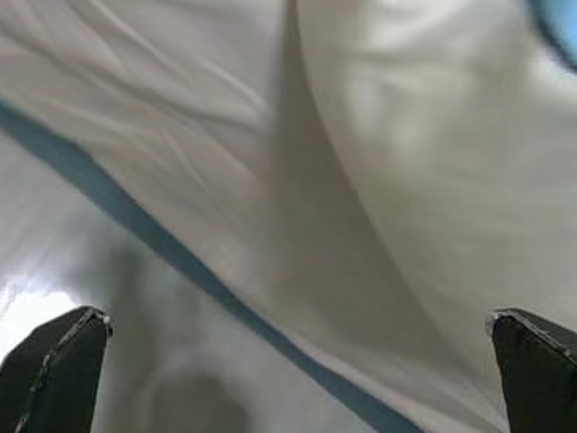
Between point (566, 387) and point (258, 196), what's the distance? Answer in meters.

roughly 0.221 m

In terms of distance from the camera, does point (223, 104) exceed point (566, 387)? Write 1 for yes and 0 for no.

1

Depth to point (258, 196), please. Answer in meters.

roughly 0.300 m

What is the direct line distance between point (175, 24) and point (340, 64)? Answer in meters.

roughly 0.080 m

How much distance lies between point (3, 395) and point (224, 210), point to point? Answer in meters.

roughly 0.253 m

Tell me the distance from the viewpoint to point (224, 210). Answer in meters.

roughly 0.329 m

How much distance separates the camera from point (175, 24)? Answer in meters.

roughly 0.244 m

Tell me how far into the scene point (3, 395) sits, measured from the camera. Answer in meters.

roughly 0.077 m

